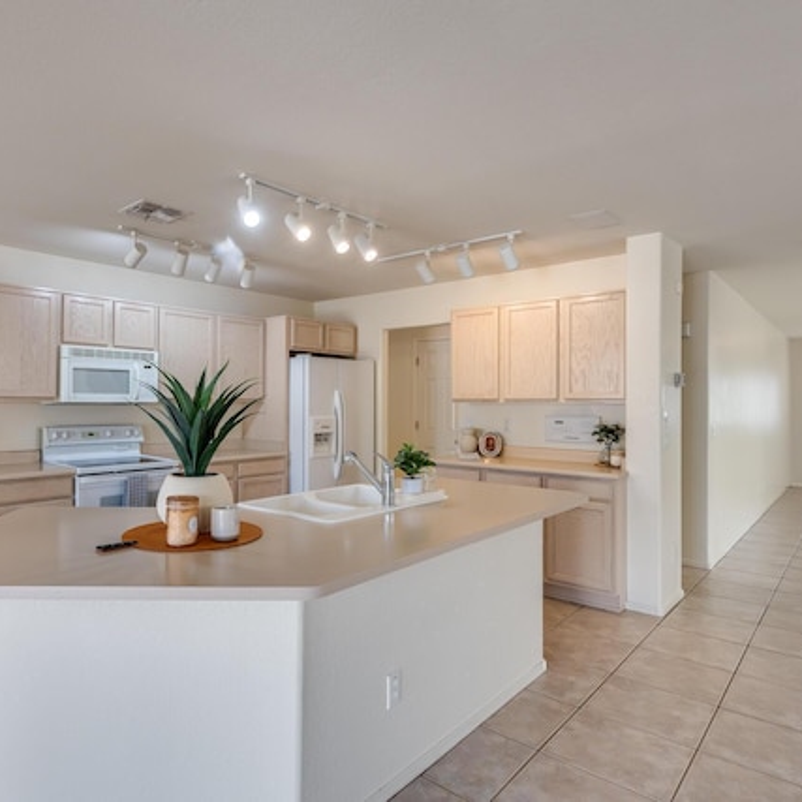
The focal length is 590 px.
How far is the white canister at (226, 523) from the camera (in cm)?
183.3
